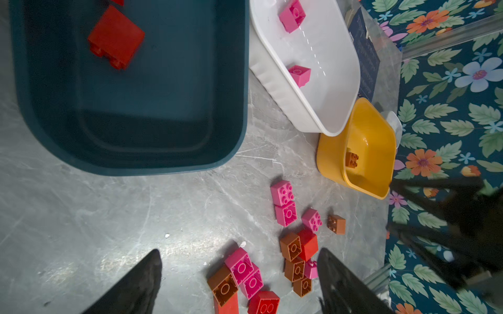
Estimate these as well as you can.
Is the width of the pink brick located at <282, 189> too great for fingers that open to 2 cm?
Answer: yes
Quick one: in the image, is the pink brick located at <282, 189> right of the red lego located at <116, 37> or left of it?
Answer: right
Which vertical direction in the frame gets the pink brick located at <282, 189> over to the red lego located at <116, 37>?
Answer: up
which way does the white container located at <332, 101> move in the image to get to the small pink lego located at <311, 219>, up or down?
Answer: down
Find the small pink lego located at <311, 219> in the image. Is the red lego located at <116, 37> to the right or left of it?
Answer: left
